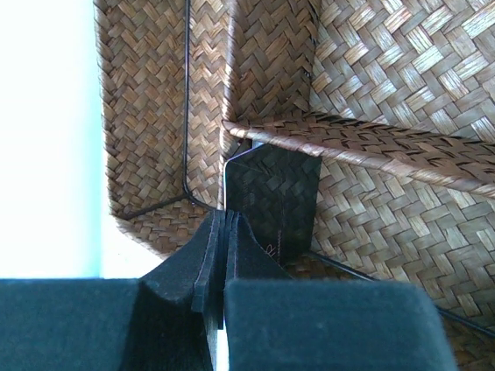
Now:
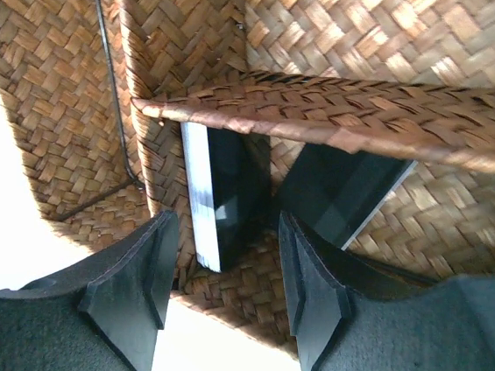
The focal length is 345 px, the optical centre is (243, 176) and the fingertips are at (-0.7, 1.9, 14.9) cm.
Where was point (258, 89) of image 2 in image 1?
[320, 126]
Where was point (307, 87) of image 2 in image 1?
[361, 129]
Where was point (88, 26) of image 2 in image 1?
[175, 61]
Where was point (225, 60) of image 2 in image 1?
[292, 100]
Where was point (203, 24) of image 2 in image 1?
[281, 69]
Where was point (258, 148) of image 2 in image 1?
[308, 178]
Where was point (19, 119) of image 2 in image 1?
[112, 128]
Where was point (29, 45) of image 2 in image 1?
[131, 71]
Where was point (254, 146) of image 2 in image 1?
[304, 176]
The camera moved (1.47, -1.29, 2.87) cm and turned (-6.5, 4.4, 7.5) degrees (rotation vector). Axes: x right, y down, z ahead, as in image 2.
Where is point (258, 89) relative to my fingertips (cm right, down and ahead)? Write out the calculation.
Same point in image 1: (320, 126)
Lens distortion: small
Corrected for the turn = (320, 126) rotated by (6.5, -4.4, -7.5) degrees = (284, 78)
Parallax in x = 284 - 258 = 26 px
Pixels from centre = 284 - 243 = 41 px
Depth = (focal length * move right - pixels from centre * move ahead) / parallax = (345 * 1.47 - 41 * 2.87) / 26 = (507.15 - 117.67) / 26 = 389.48 / 26 = 15.0 cm
Right of the camera = (x - centre x) * depth / focal length = (258 - 243) * 15.0 / 345 = 0.7 cm
Down from the camera = (y - centre y) * depth / focal length = (89 - 176) * 15.0 / 345 = -3.8 cm
From the fingertips = (right, down, depth) - fingertips = (0.7, -3.8, 15.0) - (-0.7, 1.9, 14.9) = (1.4, -5.7, 0.1) cm
Would closing now pinch that exact spot? no
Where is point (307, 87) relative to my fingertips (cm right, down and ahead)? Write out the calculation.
Same point in image 1: (361, 129)
Lens distortion: small
Corrected for the turn = (361, 129) rotated by (6.5, -4.4, -7.5) degrees = (325, 76)
Parallax in x = 325 - 307 = 18 px
Pixels from centre = 325 - 243 = 82 px
Depth = (focal length * move right - pixels from centre * move ahead) / parallax = (345 * 1.47 - 82 * 2.87) / 18 = (507.15 - 235.34) / 18 = 271.81 / 18 = 15.1 cm
Right of the camera = (x - centre x) * depth / focal length = (307 - 243) * 15.1 / 345 = 2.8 cm
Down from the camera = (y - centre y) * depth / focal length = (87 - 176) * 15.1 / 345 = -3.9 cm
From the fingertips = (right, down, depth) - fingertips = (2.8, -3.9, 15.1) - (-0.7, 1.9, 14.9) = (3.5, -5.8, 0.2) cm
Would closing now pinch that exact spot? no
